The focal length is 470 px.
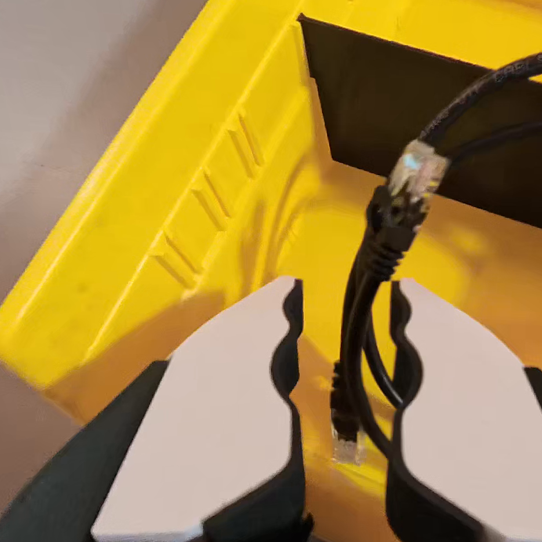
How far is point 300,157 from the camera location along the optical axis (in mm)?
203

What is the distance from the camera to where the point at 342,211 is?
219 millimetres

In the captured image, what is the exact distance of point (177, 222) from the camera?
14.9 centimetres

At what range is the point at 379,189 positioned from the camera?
0.119 meters

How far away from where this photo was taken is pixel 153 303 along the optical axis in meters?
0.149

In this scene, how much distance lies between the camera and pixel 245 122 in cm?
16.2

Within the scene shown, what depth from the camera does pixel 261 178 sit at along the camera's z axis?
18.1cm

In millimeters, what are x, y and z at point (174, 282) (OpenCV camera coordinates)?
(-29, 4, 155)

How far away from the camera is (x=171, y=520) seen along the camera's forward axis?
0.216ft

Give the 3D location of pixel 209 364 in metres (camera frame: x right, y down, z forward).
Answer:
(-0.011, 0.019, 0.096)

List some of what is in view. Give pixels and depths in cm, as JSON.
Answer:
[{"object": "yellow plastic bin", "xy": [166, 211], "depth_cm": 14.4}]

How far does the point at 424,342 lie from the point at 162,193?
0.085m
